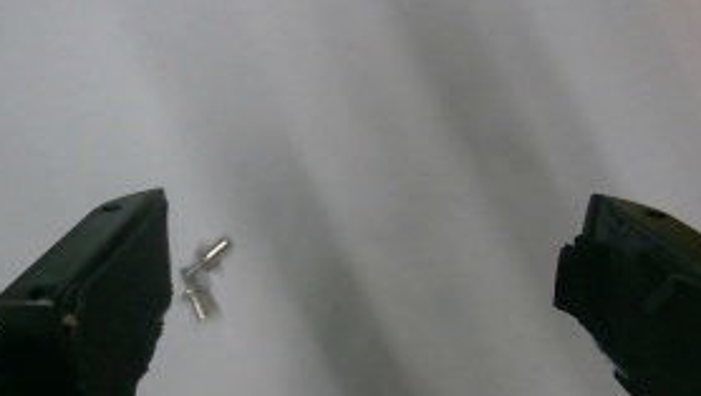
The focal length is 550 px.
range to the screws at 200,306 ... 7.1 inches.
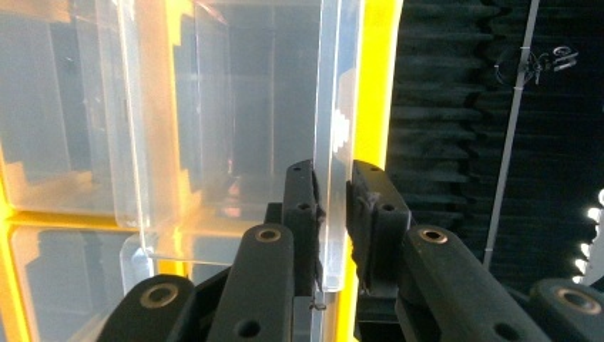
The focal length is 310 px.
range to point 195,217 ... 6.8 inches.
